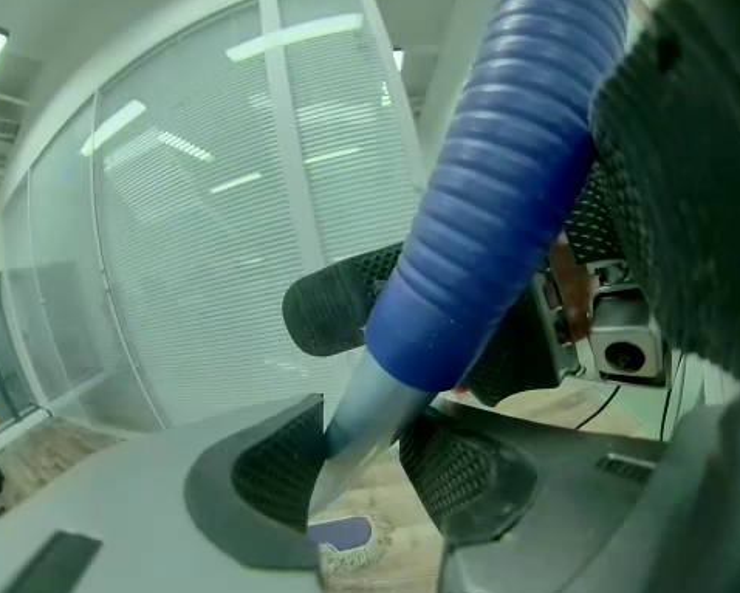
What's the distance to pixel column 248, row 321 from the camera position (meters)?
0.930 meters

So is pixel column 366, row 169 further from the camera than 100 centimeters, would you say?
No

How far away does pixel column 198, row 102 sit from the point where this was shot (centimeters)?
68.7 centimeters

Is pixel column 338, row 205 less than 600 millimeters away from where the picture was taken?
No

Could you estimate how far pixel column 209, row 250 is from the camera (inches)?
33.5 inches

